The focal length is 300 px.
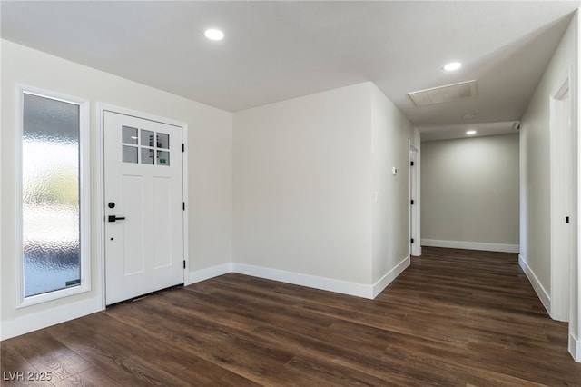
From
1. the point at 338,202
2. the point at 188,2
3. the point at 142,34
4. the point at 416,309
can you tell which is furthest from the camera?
the point at 338,202

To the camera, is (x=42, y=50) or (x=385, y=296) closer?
(x=42, y=50)

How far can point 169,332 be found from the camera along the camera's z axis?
270 centimetres

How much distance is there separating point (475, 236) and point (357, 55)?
5.74m

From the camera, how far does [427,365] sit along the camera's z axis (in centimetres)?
215

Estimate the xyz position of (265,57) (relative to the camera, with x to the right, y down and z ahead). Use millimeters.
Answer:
(-242, -1316, 2945)

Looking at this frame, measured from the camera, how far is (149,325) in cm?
285

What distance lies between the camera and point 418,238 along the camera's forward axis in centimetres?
604

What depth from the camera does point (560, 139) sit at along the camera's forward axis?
2867 mm

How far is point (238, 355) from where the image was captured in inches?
90.9

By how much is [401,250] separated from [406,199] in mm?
870

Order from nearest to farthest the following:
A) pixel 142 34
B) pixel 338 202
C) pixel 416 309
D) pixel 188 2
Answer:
pixel 188 2 → pixel 142 34 → pixel 416 309 → pixel 338 202

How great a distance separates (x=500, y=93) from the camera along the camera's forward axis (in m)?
3.92

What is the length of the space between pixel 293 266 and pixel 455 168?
494cm

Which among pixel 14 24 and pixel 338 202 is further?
pixel 338 202

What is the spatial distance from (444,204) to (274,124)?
16.0 feet

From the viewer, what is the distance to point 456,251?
21.7 ft

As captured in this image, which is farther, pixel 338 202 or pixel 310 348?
pixel 338 202

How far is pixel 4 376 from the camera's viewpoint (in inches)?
80.7

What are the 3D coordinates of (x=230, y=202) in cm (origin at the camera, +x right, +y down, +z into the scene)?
(-97, 14, 488)

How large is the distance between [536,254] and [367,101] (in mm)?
2935

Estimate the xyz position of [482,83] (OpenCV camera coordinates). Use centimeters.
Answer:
(226, -130, 358)

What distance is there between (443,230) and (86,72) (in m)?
7.30
